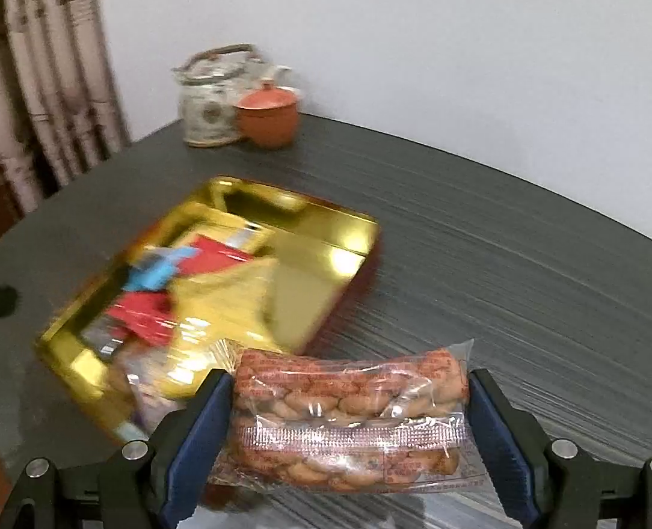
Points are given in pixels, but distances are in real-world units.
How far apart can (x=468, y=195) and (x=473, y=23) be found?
21.3cm

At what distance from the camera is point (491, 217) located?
0.368m

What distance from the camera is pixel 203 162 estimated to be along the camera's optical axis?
478 mm

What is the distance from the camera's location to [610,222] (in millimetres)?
364

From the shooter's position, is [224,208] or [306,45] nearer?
[224,208]

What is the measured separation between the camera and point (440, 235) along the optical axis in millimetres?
348

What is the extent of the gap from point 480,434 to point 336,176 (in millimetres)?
378

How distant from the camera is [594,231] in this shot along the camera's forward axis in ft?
1.151

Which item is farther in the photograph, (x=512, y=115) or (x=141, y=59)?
(x=141, y=59)

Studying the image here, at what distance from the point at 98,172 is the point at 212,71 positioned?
9.09 inches

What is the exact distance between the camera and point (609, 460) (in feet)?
0.577

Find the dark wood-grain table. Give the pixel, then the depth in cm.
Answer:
[561,302], 28.0 cm

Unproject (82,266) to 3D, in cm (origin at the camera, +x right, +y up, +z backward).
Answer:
(-26.1, 0.0, -33.7)

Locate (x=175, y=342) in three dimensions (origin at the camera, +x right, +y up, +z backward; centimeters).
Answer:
(-8.4, -4.3, -19.3)

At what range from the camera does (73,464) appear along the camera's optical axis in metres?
0.189

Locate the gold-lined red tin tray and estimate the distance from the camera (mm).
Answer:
(326, 254), 329 mm

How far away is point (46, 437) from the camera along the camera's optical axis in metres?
0.199

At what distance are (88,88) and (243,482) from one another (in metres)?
1.130

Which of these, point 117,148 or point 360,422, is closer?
point 360,422
